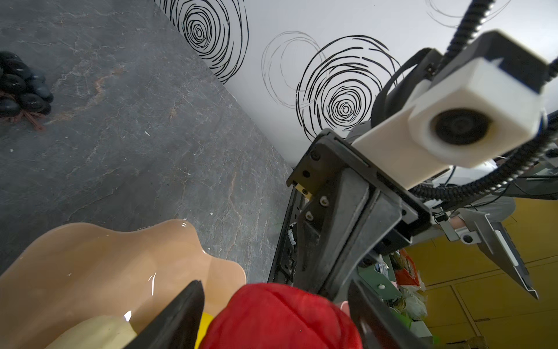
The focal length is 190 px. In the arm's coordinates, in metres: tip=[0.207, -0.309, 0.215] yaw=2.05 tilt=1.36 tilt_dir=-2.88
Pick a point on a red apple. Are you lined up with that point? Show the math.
Red apple: at (280, 317)
Going straight down, the gripper lands at: (128, 346)
Gap right in the picture ≈ -0.011 m (as if seen from straight overhead; perspective puts the point's pixel right of the landing spot)
Gap up in the picture ≈ -0.014 m (as if seen from straight overhead; perspective puts the point's pixel above the landing spot)
Picture right, in the arm's axes = (cos(yaw), sin(yaw)) = (cos(2.05), sin(2.05)) = (-0.461, 0.887)
Picture up, in the arm's axes = (-sin(yaw), cos(yaw)) = (-0.887, -0.461)
Move = gap right × picture right + gap up × picture up = -0.011 × (-0.461, 0.887) + (-0.014) × (-0.887, -0.461) = (0.017, -0.003) m
New position = tip + move = (0.207, -0.309) + (0.017, -0.003) = (0.224, -0.312) m
Distance to move = √(0.017² + (-0.003)²) = 0.017 m
Lined up (within 0.02 m)? 0.017 < 0.02, so yes
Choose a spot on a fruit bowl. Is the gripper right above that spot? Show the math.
Fruit bowl: at (90, 265)
Going straight down, the gripper lands at: (128, 346)
Gap right in the picture ≈ -0.065 m
Gap up in the picture ≈ 0.045 m
Picture right, in the arm's axes = (cos(yaw), sin(yaw)) = (cos(2.05), sin(2.05)) = (-0.461, 0.887)
Picture up, in the arm's axes = (-sin(yaw), cos(yaw)) = (-0.887, -0.461)
Move = gap right × picture right + gap up × picture up = -0.065 × (-0.461, 0.887) + 0.045 × (-0.887, -0.461) = (-0.010, -0.078) m
New position = tip + move = (0.207, -0.309) + (-0.010, -0.078) = (0.197, -0.387) m
Distance to move = √((-0.010)² + (-0.078)²) = 0.079 m
Lined up (within 0.02 m)? 0.079 ≥ 0.02, so no
